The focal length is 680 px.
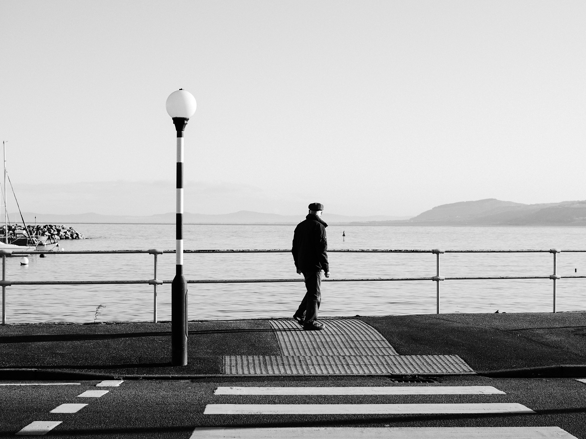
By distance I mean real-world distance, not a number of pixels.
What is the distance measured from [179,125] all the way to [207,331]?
3.13 metres

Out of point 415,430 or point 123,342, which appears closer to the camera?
point 415,430

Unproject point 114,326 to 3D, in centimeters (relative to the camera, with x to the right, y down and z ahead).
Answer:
(-273, 164, 1050)

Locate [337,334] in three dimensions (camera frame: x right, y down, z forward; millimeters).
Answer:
(644, 1649, 9841)

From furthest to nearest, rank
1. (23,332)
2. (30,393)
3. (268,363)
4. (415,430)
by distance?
1. (23,332)
2. (268,363)
3. (30,393)
4. (415,430)

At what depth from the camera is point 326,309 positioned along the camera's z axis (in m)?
23.2

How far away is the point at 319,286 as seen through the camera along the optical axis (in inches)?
405

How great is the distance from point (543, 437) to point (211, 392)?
3204 millimetres

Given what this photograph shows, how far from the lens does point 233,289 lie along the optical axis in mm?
30525

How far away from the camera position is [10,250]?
33.7 ft

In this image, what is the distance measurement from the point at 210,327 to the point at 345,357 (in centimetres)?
249

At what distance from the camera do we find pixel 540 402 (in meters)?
6.56

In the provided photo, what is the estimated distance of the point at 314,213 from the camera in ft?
33.3

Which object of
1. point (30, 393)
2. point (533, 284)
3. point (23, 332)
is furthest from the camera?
point (533, 284)

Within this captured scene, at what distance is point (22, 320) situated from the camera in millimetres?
20686

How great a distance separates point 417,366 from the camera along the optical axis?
8276 mm

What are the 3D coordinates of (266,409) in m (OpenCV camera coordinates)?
(-0.25, 1.75, 6.30)

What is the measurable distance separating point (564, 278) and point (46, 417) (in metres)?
13.9

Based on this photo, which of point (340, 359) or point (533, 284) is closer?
point (340, 359)

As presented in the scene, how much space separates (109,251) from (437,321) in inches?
213

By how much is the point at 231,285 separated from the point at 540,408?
27167 millimetres

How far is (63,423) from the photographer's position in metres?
5.73

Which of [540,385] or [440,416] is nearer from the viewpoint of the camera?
[440,416]
